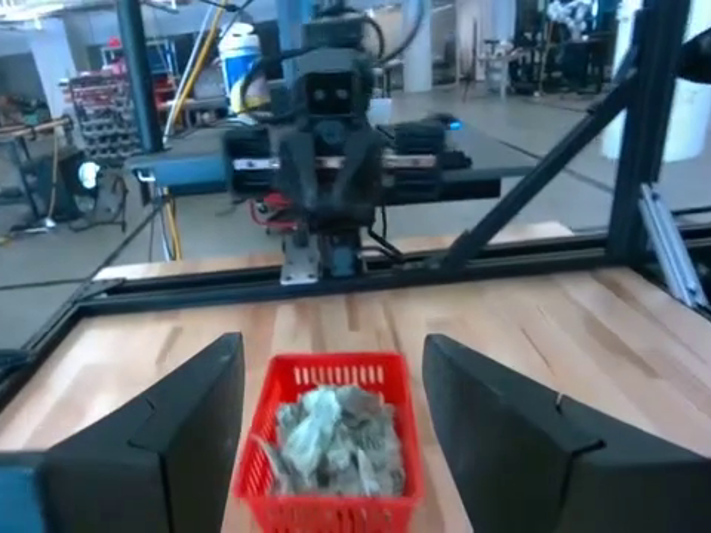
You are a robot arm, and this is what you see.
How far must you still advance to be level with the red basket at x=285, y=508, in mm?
121 mm
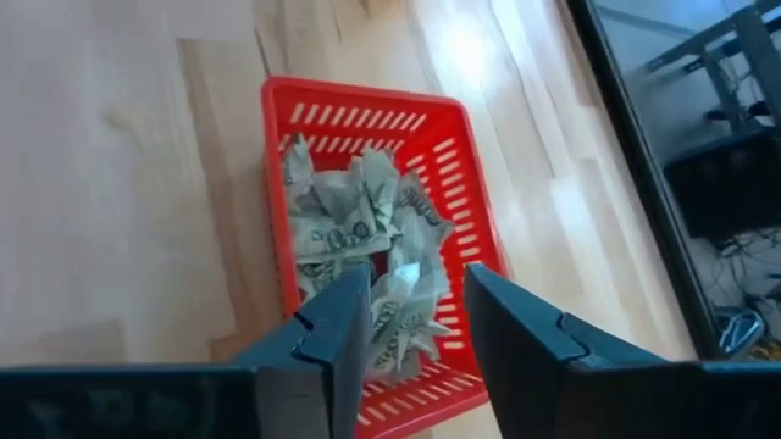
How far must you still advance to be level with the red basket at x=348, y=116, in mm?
109 mm
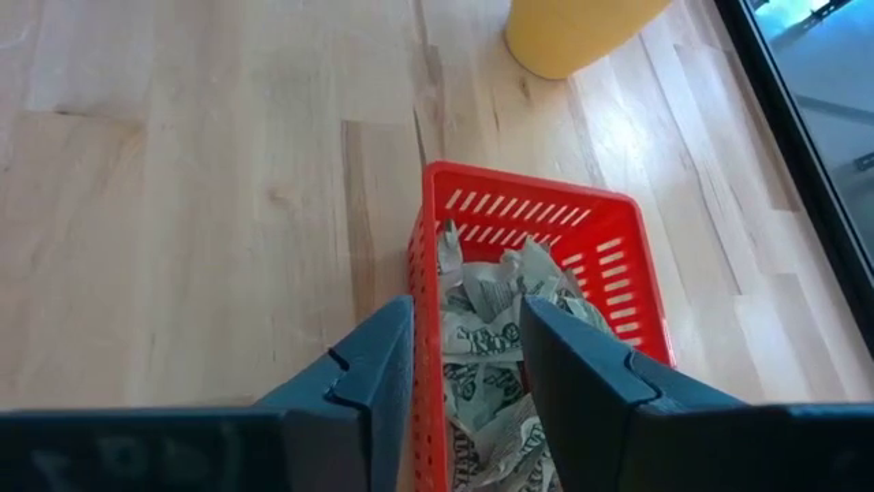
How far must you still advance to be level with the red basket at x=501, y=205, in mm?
103 mm
